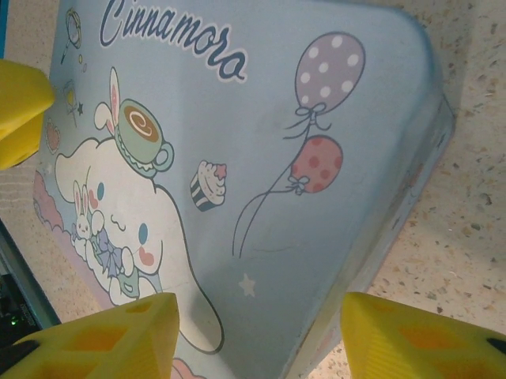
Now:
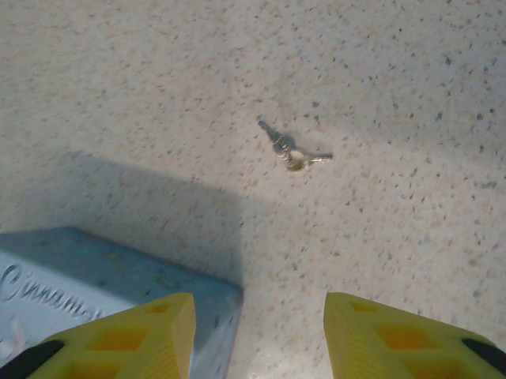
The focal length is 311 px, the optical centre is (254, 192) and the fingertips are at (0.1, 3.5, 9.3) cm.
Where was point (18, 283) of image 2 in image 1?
[122, 15]
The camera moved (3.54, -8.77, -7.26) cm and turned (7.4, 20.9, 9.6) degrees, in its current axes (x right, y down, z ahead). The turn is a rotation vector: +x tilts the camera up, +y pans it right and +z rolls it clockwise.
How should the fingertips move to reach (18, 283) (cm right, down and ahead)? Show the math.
Match in image 1: (122, 15)
Lens distortion: small
Corrected for the turn = (122, 15) rotated by (-7.4, -20.9, -9.6) degrees = (-62, 63)
Parallax in y = 63 - 283 = -220 px
Pixels from centre = 63 - 192 = -129 px
Depth = (focal length × move down - pixels from centre × move ahead) / parallax = (311 × (-8.77) - (-129) × (-7.26)) / (-220) = (-2727.47 - 936.54) / (-220) = -3664.01 / (-220) = 16.7 cm
Right of the camera ≈ -12.9 cm
Down from the camera ≈ 5.0 cm
From the fingertips = (right, down, depth) - fingertips = (-12.9, 5.0, 16.7) - (0.1, 3.5, 9.3) = (-13.0, 1.5, 7.4) cm
Between the fingers? no
